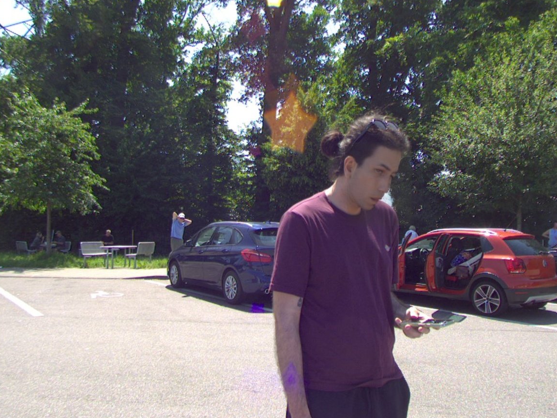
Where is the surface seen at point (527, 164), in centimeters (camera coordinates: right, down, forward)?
(866, -146, 1735)

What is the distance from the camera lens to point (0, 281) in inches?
476

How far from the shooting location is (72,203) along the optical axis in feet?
61.5

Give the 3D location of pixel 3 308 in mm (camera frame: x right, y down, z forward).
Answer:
(-4836, 1683, 8126)

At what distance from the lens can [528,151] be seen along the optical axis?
1699cm

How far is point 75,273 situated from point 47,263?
9.41 feet

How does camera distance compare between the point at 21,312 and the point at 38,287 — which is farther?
the point at 38,287

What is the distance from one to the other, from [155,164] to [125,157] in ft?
7.46

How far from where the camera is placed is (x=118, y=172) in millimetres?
26090

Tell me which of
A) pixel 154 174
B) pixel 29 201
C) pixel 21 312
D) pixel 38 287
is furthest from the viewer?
pixel 154 174

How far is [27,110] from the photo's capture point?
1792 centimetres

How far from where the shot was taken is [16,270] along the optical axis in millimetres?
14679

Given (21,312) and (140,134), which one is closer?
(21,312)

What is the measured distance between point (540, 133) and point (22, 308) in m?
16.1

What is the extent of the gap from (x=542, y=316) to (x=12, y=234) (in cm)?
3008

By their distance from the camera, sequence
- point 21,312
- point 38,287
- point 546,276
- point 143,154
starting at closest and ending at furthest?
point 21,312, point 546,276, point 38,287, point 143,154

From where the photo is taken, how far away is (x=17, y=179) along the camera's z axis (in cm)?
1691

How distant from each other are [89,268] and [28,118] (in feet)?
20.6

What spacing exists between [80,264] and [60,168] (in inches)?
140

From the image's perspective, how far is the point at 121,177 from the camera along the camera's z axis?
2672 centimetres

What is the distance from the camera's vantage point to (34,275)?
13.4 meters

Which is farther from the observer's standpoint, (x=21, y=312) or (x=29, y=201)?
(x=29, y=201)

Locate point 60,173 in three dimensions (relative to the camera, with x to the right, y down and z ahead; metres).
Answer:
(-7.96, -1.24, 17.13)
